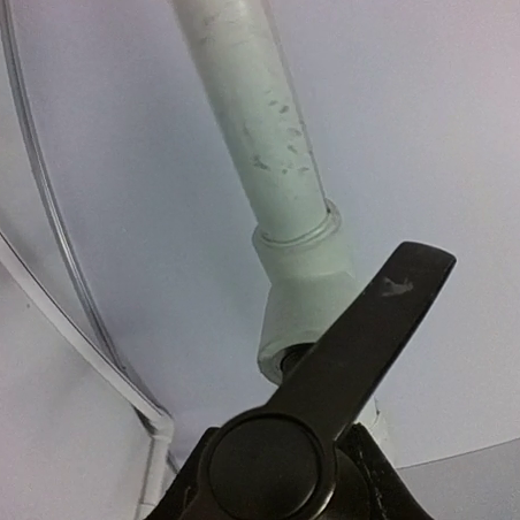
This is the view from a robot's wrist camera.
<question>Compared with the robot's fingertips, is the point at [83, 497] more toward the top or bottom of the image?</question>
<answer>bottom</answer>
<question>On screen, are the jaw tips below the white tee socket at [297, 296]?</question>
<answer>yes</answer>
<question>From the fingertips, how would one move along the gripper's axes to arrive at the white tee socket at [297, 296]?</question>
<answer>right 0.1 inches, up 0.5 inches, forward 1.9 inches</answer>
